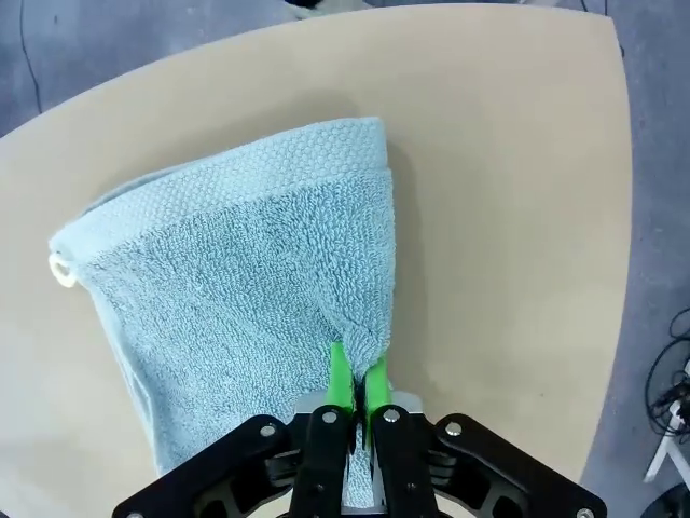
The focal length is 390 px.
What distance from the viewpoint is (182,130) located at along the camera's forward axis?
0.542 ft

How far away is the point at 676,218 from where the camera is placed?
919 mm

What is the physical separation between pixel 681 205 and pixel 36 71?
84.81 inches

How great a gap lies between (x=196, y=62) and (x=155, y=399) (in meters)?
0.164

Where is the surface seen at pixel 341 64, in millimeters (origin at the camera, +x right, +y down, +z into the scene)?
(-3, -84, 148)

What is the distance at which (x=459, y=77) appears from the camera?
0.467ft

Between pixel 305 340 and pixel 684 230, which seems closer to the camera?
pixel 305 340

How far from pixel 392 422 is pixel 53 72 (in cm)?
138.1

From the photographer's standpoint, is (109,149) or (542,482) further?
(109,149)

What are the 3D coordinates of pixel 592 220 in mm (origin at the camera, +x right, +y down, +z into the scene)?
(109, -20, 149)

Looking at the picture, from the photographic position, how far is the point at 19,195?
0.628 feet

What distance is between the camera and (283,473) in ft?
0.313

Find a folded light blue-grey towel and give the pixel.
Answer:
(248,291)

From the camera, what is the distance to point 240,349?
0.157m

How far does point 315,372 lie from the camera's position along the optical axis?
0.155m

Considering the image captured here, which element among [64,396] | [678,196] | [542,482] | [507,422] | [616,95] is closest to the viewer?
[542,482]

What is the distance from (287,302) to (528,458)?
0.327ft

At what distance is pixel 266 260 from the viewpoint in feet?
0.461
